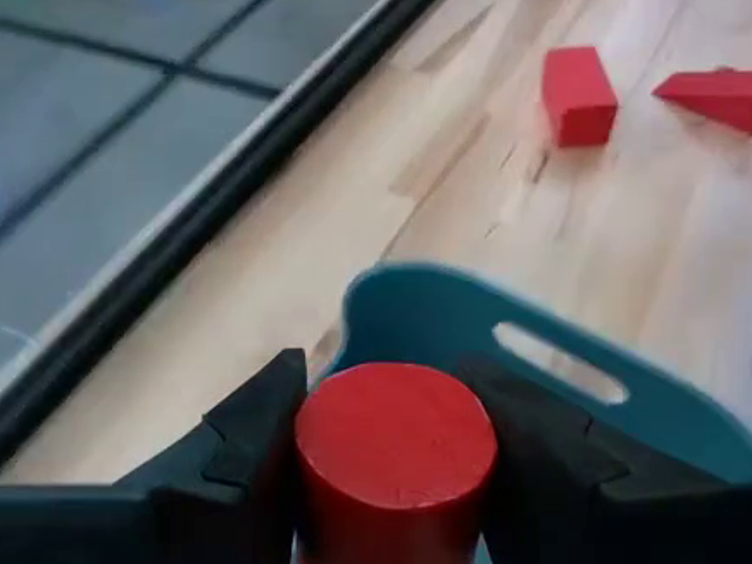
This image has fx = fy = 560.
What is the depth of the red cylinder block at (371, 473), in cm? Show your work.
Physical size: about 2.6 cm
Edge pixels: (300, 473), (492, 473)
Size in the image = 492 - 300 = 192 px
Depth = focal length * physical size / size in the image = 560 * 2.6 / 192 = 7.6 cm
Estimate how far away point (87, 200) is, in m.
1.676
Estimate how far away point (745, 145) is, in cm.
31.7
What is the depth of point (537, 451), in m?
0.070
